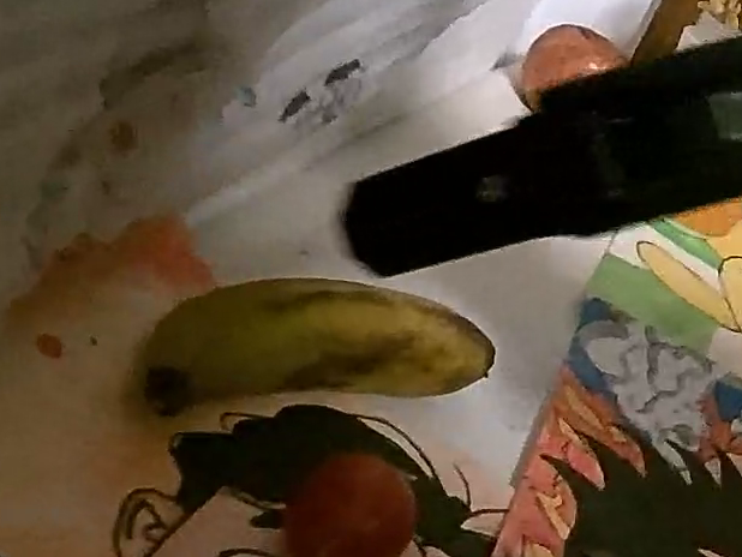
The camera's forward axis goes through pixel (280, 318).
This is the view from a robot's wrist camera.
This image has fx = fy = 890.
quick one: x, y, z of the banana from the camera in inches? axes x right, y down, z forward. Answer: -0.2, -0.1, 8.6
